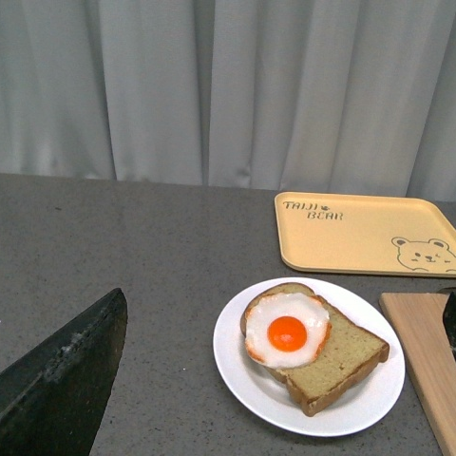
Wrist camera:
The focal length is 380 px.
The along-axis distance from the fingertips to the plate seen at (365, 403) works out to 0.152 m.
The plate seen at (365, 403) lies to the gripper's right.
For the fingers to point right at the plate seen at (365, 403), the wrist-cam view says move down.
